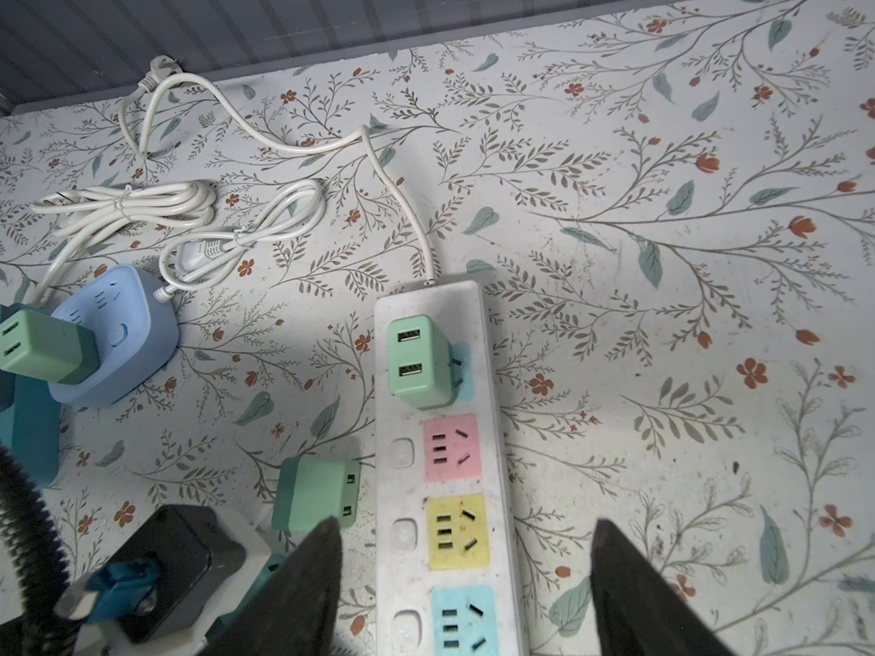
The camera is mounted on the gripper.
- What left-right shift would put the TCP in line with the mint-green adapter at (414, 364)? I need it in centimetres.
- 2.5 centimeters to the left.
- Going 5 centimeters along the direction the fingers point: short of the mint-green adapter at (414, 364) still? Answer yes or no.
- Yes.
